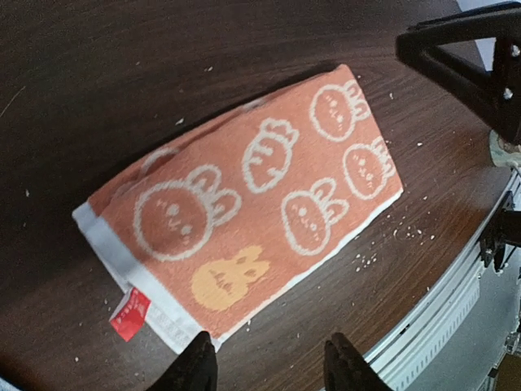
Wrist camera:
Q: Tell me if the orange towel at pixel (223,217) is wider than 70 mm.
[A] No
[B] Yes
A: [B]
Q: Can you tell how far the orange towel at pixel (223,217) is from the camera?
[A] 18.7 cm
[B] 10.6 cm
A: [A]
